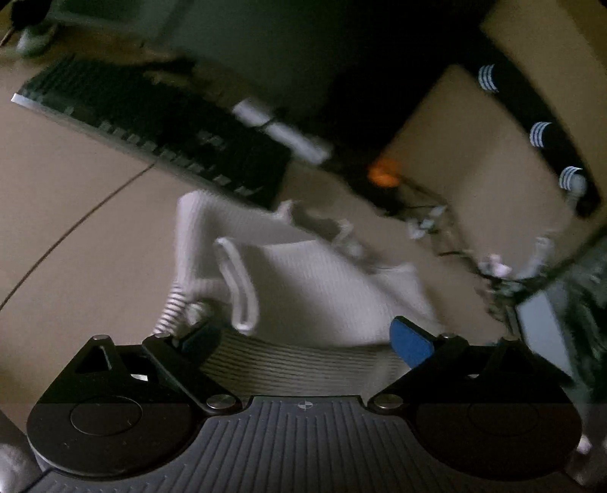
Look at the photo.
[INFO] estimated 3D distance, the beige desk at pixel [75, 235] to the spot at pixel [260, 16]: 33.1 cm
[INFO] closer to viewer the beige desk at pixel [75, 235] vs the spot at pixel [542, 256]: the beige desk at pixel [75, 235]
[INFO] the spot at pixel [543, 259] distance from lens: 48.5 cm
